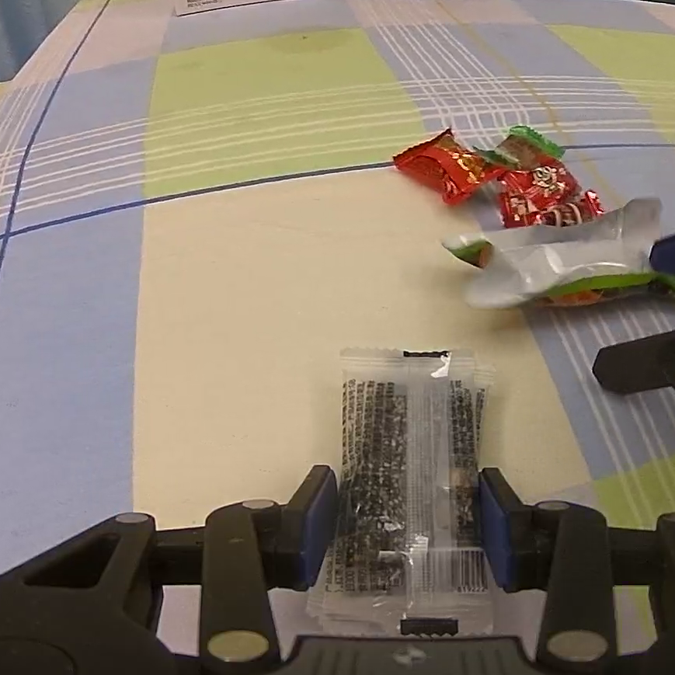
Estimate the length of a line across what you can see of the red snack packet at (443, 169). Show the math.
True size ≈ 2.4 cm
Endpoints: (430, 187), (461, 146)
Size in the image = √((461 − 430)² + (187 − 146)²) = 51 px
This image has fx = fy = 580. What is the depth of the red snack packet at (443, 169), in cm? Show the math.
Distance from the camera = focal length × true size ÷ size in the image = 580 × 2.4 ÷ 51 = 27.3 cm
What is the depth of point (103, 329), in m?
0.204
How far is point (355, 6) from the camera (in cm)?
40.8
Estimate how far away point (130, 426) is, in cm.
18.1
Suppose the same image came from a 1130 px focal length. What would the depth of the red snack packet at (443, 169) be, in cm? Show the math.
Distance from the camera = focal length × true size ÷ size in the image = 1130 × 2.4 ÷ 51 = 53.2 cm
